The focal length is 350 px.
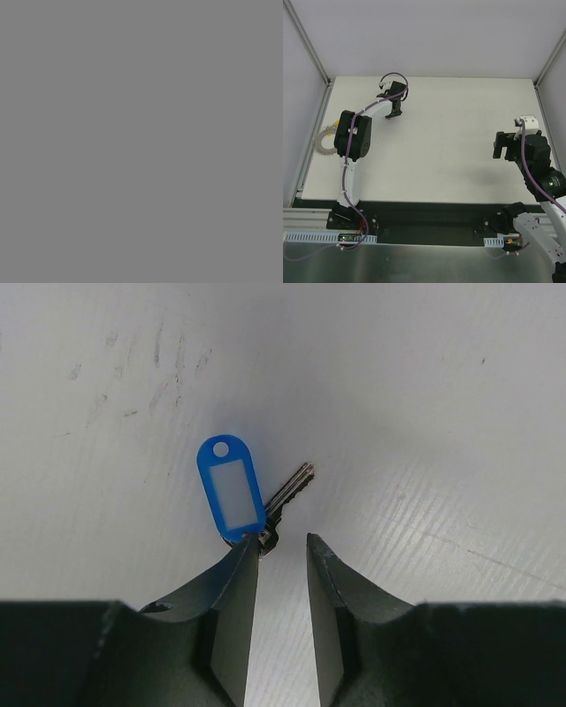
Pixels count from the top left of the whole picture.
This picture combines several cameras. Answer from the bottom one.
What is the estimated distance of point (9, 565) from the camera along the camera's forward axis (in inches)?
6.82

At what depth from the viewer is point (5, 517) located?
168 millimetres

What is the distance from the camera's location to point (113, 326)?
146 mm

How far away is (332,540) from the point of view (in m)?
0.16

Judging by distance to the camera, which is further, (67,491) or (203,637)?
(67,491)

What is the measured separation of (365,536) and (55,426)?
0.491ft

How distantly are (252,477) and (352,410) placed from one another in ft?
0.17

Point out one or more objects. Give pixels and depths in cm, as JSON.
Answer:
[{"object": "metal blade", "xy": [292, 488], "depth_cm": 15.6}, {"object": "blue plastic tag", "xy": [231, 488], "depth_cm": 14.1}]

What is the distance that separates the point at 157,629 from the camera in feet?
0.14

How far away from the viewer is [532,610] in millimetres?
34

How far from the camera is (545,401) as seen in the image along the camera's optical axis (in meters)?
0.14

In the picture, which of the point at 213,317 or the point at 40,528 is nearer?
the point at 213,317

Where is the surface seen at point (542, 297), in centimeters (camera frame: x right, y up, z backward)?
(10.0, 7.9, -13.4)

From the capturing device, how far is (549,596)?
6.27 inches

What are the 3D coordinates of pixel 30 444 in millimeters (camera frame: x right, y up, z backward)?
(-118, 26, -159)

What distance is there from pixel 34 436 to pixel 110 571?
0.237 feet

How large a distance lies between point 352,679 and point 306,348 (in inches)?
4.94

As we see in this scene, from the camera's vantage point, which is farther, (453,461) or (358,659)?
(453,461)
